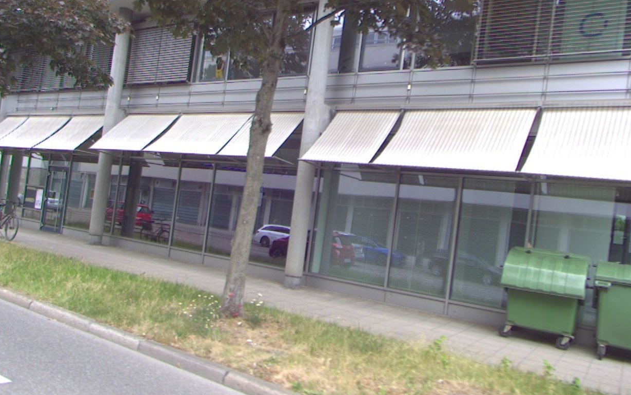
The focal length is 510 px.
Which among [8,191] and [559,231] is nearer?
[559,231]

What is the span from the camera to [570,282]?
782cm

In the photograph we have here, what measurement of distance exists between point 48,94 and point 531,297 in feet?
58.2

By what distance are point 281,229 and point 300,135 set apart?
13.2m

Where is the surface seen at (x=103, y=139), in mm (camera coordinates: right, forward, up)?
(-6169, 14977, 1614)

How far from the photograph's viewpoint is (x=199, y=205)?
21.4 metres

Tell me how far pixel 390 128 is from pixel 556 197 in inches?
135

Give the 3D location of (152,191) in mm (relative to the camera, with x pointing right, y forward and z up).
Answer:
(-5744, 17997, 182)

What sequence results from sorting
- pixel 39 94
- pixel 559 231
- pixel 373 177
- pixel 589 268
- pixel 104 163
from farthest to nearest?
pixel 39 94 > pixel 104 163 > pixel 373 177 > pixel 559 231 > pixel 589 268

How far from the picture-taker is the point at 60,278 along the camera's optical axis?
8.08 metres

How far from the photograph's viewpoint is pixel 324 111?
11.6 m

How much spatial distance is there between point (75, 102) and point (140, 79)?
3676 millimetres

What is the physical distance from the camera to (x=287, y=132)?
38.3ft

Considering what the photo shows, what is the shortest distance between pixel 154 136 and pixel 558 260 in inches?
414

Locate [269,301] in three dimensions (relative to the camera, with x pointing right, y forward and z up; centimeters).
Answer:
(-76, 834, -167)

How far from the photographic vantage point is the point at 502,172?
8.33 m

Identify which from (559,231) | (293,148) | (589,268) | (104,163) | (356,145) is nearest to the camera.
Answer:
(589,268)

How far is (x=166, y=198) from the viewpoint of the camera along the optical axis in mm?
20110

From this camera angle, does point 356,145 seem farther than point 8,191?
No

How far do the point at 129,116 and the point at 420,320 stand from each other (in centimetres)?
1113

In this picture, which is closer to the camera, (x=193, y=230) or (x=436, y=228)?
(x=436, y=228)

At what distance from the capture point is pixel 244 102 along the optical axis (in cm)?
1352

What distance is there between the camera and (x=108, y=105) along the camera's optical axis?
1558 cm
